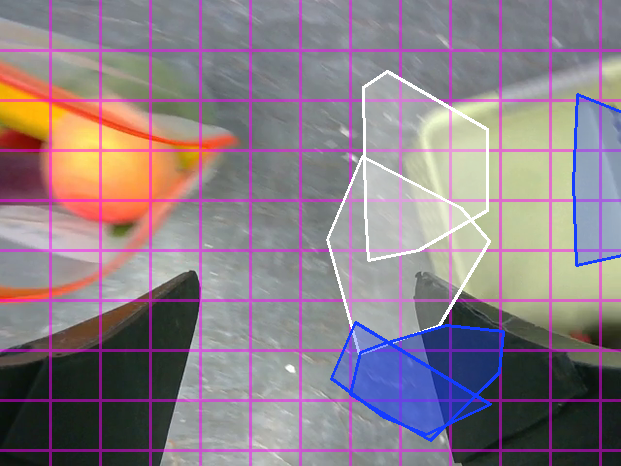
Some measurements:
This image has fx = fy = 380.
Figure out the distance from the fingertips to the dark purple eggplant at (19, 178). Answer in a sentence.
The dark purple eggplant at (19, 178) is 19.3 cm away.
